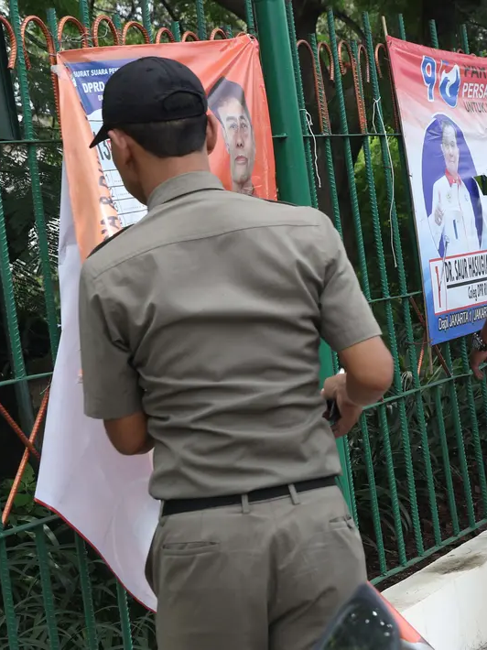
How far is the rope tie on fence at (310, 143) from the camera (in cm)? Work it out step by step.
Edges: (304, 106), (319, 188)
Physical size ≈ 29.3 cm
Apparent size = √((319 − 304)² + (188 − 106)²) = 83 px
Focal length ≈ 1220 px
Depth = focal length × physical size ÷ apparent size = 1220 × 29.3 ÷ 83 = 430.7 cm
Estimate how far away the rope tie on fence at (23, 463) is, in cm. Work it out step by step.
Edges: (49, 388), (1, 523)
Physical size ≈ 37.3 cm
Apparent size = √((49 − 1)² + (523 − 388)²) = 143 px
Depth = focal length × physical size ÷ apparent size = 1220 × 37.3 ÷ 143 = 318.2 cm
